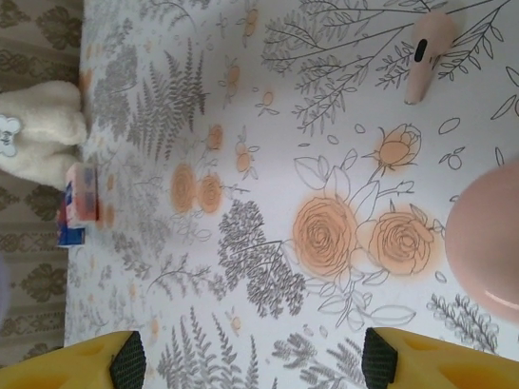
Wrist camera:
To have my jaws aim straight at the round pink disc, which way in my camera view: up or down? As shown by the wrist cam, the gripper reaches the round pink disc in aim by moving up.
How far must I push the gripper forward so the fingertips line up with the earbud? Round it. Along the tool axis, the earbud sits beyond the tool tip by 8 cm.
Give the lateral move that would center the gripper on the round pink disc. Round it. To line the gripper up with the round pink disc, it needs to move 7 cm right.
